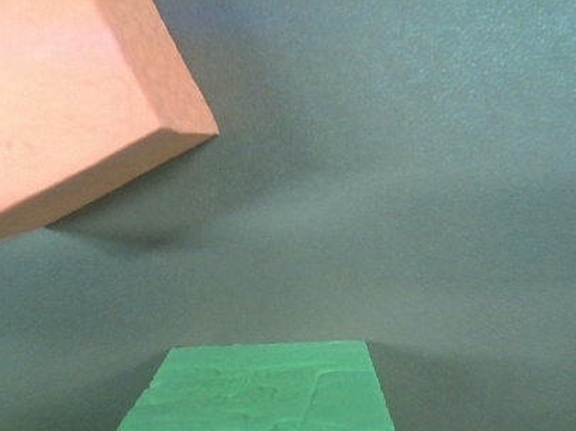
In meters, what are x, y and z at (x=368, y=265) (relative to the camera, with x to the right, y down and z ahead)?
(0.024, 0.015, 0.160)

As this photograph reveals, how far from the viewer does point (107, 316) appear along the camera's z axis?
0.167m

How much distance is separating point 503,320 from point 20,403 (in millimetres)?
154

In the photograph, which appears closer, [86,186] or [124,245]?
[86,186]

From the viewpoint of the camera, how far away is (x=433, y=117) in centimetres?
15.4

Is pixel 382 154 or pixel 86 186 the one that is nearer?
pixel 86 186

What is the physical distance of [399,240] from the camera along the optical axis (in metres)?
0.158

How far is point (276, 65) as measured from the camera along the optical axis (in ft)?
0.510

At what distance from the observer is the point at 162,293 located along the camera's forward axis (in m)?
0.165

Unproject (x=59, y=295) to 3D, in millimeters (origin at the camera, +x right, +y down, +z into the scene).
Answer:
(-69, 24, 167)

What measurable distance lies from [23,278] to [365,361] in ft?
0.348

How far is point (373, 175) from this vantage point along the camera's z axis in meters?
0.157

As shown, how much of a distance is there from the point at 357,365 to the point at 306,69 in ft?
0.269

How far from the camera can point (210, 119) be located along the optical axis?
0.501ft

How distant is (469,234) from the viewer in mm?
157

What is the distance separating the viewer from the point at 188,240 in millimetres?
162

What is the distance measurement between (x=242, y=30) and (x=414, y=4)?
47 mm

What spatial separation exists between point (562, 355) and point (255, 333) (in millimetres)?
94

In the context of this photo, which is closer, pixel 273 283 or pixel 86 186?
pixel 86 186

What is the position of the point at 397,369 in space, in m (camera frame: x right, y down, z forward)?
(0.034, 0.047, 0.163)
